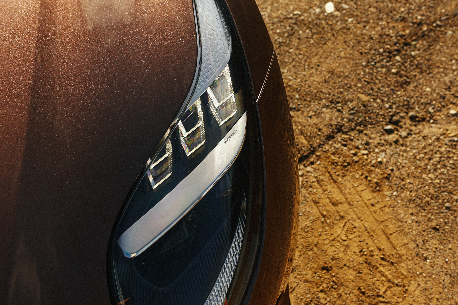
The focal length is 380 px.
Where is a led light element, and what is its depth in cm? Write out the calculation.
Position in the image: (183, 193)
Edges: (124, 255), (245, 112)
Span in the image = sqrt((245 - 124)**2 + (255 - 112)**2) = 187 px
Actual span ~ 25.0 cm
Distance = focal length * actual span / span in the image = 380 * 25.0 / 187 = 50.8 cm
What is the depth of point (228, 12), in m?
0.620
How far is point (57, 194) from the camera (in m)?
0.496
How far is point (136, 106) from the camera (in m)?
0.533
